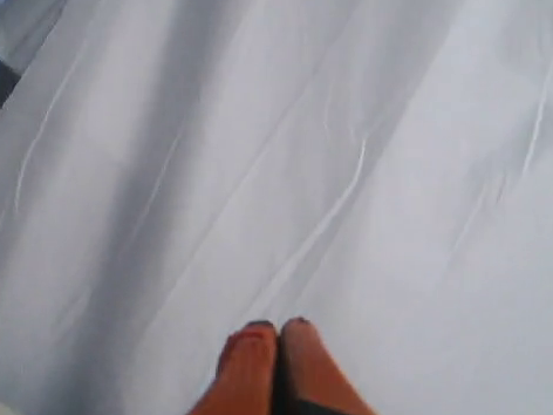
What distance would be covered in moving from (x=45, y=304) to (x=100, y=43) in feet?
1.073

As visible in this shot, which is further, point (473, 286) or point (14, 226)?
point (473, 286)

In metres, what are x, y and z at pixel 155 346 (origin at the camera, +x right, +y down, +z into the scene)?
(-0.155, 0.177, 0.738)

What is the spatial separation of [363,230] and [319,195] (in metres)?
0.075

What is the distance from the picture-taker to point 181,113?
0.722m

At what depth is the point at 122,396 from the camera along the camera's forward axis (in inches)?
28.97

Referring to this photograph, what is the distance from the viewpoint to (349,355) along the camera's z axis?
76.4 cm

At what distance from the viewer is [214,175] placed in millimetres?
732

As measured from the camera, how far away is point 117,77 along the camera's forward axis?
2.331ft

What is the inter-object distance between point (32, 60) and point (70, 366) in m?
0.378

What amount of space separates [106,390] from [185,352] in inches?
4.30

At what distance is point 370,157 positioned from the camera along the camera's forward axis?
75.2 cm

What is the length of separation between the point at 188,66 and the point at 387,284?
38.1cm

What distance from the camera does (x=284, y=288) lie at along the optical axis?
75.4cm

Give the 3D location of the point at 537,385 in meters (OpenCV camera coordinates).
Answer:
(0.353, 0.240, 0.792)

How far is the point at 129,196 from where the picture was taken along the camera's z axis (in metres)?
0.721

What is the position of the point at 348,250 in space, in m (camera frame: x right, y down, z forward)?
(0.095, 0.056, 0.757)

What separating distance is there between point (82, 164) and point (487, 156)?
1.708 ft

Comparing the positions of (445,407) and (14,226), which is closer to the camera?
(14,226)

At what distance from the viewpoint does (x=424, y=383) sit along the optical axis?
30.59 inches
